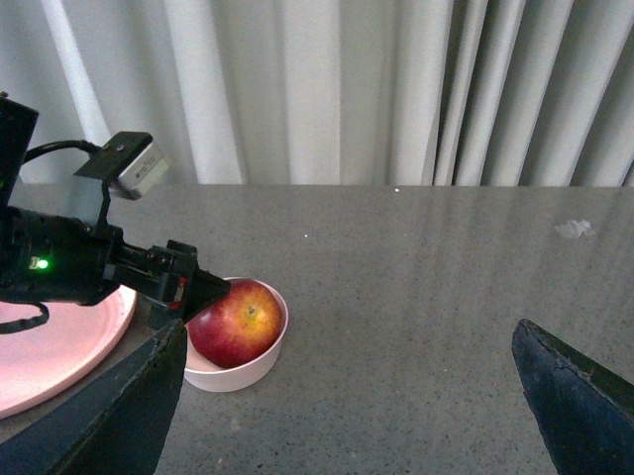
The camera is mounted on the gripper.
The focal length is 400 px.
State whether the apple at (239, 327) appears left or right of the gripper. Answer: Relative to the gripper, the apple at (239, 327) is on the left.
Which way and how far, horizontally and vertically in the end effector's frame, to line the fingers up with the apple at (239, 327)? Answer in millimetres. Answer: The alignment correction needed for the apple at (239, 327) in gripper coordinates is 77 millimetres to the left and 168 millimetres down.
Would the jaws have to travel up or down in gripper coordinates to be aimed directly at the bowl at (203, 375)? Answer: In gripper coordinates, pointing straight at the bowl at (203, 375) requires the gripper to move down.
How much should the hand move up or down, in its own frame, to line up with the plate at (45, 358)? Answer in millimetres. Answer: The gripper's vertical error to the plate at (45, 358), expressed in its own frame, is 224 millimetres down.
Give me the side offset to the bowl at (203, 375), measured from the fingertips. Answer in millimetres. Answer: Centering the tool tip on the bowl at (203, 375) calls for a sideways translation of 106 millimetres to the left.
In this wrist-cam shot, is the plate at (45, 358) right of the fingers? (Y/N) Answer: N
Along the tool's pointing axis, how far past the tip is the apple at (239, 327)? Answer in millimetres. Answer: The fingertips would draw even with the apple at (239, 327) after a forward move of 186 millimetres.
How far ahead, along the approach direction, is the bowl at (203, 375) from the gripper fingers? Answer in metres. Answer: The forward offset of the bowl at (203, 375) from the gripper's fingertips along the tool axis is 0.159 metres.
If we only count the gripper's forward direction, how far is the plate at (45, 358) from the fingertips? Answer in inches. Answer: In the gripper's forward direction, the gap from the tips to the plate at (45, 358) measures 7.9 inches.
